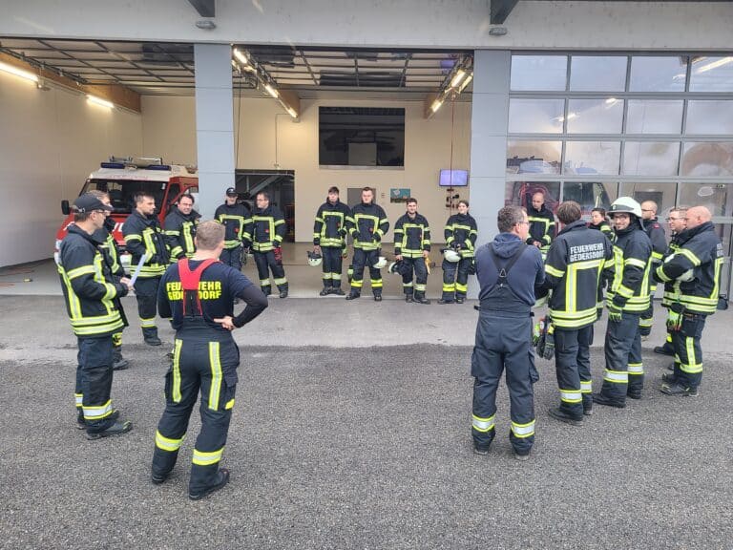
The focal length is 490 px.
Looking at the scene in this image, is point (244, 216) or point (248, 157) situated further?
point (248, 157)

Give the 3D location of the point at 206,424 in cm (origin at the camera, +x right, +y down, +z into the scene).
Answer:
(-101, 94, 308)

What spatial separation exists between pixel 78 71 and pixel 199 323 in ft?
45.5

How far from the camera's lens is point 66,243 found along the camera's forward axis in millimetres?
3771

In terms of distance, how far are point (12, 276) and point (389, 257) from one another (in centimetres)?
962

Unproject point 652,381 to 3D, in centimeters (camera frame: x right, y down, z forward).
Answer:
(309, 115, 530)

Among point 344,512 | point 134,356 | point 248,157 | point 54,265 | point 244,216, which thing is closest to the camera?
point 344,512

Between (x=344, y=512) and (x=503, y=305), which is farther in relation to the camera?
(x=503, y=305)

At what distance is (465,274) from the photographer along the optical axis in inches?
364

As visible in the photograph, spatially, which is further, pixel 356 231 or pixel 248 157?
pixel 248 157

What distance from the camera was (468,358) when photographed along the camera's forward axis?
5969 millimetres

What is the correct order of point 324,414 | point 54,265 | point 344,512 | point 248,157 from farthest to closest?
1. point 248,157
2. point 54,265
3. point 324,414
4. point 344,512

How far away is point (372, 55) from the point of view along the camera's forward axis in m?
11.2

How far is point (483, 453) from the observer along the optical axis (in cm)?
370

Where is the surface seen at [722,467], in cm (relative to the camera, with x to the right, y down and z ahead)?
(260, 140, 357)

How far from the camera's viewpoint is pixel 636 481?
11.1 ft

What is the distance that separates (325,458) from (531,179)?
7.38 m

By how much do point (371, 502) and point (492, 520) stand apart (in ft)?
2.44

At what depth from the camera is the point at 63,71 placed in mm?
13469

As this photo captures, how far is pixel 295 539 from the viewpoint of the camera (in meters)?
2.76

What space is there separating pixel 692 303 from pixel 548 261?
196 cm

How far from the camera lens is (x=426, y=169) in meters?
18.6

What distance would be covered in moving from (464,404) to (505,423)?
48cm
